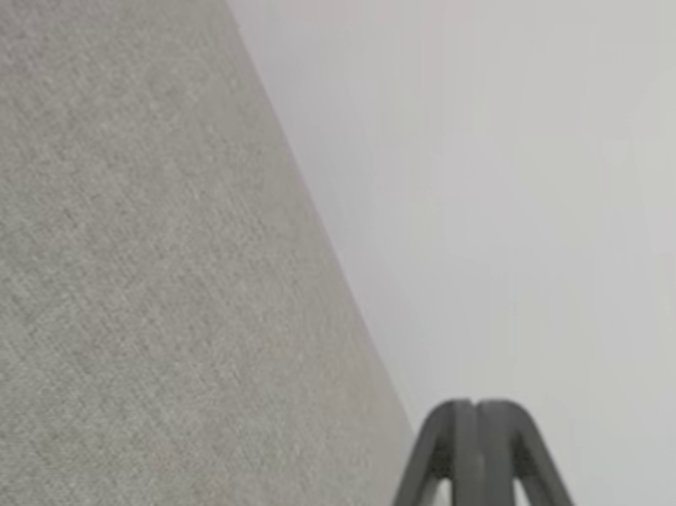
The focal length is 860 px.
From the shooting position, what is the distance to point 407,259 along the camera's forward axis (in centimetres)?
64.6

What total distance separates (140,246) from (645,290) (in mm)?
443

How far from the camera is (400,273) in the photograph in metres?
0.653

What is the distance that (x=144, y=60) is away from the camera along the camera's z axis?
1.038 feet

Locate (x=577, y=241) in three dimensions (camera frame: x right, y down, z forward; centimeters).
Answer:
(17.2, -0.9, 60.9)

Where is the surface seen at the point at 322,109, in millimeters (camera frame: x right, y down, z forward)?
(-10, -98, 601)

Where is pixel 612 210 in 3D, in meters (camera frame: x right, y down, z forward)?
(0.192, -0.031, 0.591)

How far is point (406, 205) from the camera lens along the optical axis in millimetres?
624

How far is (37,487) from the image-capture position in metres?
0.213

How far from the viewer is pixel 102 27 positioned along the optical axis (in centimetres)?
29.7

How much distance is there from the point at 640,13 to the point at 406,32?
14.8 centimetres

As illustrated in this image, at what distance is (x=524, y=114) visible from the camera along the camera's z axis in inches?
22.50

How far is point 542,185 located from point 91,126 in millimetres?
386

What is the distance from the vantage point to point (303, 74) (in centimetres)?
59.2

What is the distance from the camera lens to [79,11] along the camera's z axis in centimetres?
28.8
